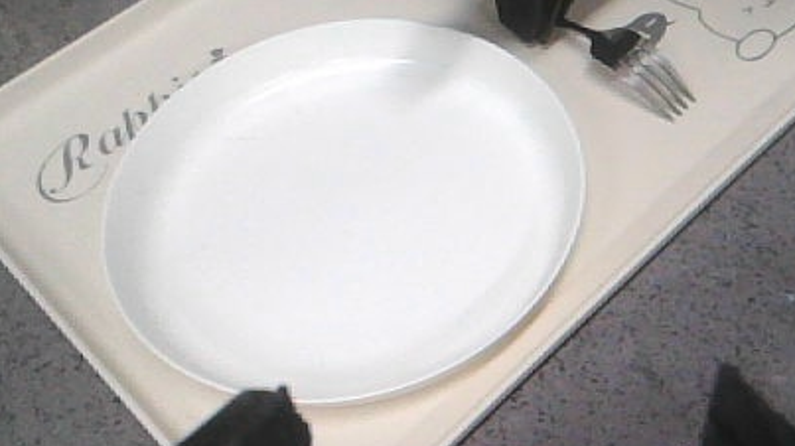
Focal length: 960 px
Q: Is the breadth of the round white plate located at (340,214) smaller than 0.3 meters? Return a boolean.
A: True
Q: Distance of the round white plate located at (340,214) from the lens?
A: 15 inches.
